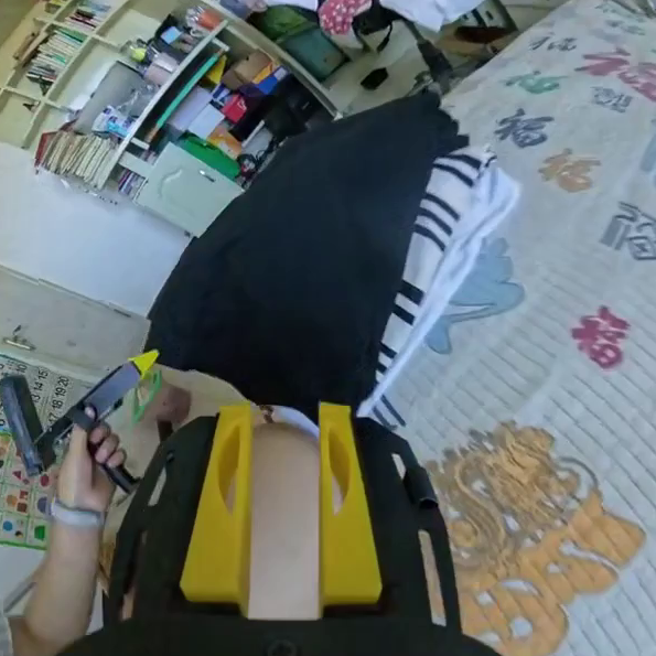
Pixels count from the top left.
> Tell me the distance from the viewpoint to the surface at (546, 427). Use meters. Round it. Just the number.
0.19
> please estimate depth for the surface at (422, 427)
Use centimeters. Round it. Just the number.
25
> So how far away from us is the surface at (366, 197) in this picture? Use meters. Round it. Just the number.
0.27
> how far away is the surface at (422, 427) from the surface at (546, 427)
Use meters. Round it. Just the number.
0.10
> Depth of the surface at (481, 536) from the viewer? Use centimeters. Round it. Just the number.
18
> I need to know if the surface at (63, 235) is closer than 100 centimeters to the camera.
no
